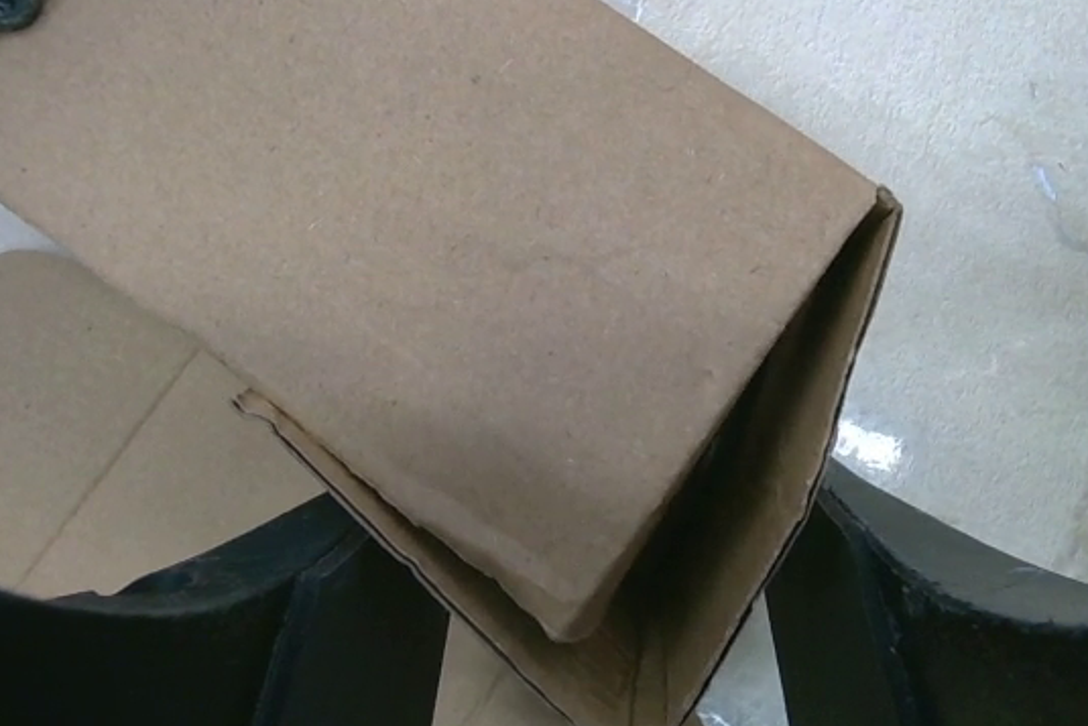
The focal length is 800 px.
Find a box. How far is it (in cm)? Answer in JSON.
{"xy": [537, 285], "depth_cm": 8.3}
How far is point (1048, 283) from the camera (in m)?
0.184
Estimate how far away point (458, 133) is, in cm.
8.6
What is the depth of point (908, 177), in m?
0.188
